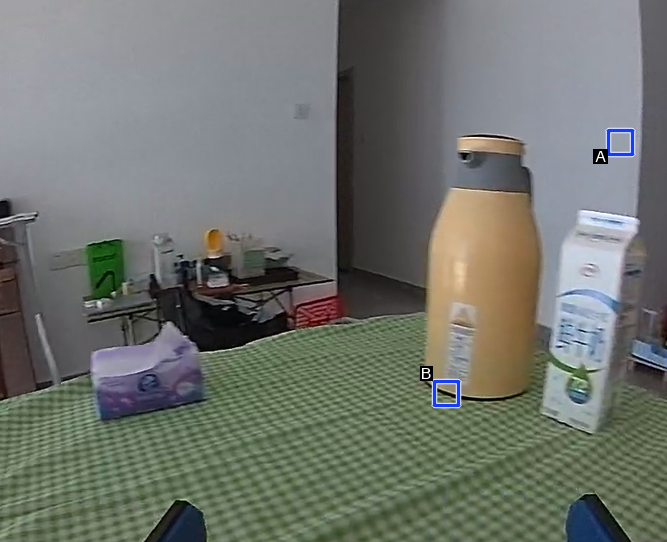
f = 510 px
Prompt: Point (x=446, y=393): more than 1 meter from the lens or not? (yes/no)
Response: no

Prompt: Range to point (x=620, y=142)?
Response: about 2.44 meters

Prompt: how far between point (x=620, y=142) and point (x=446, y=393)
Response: about 2.50 meters

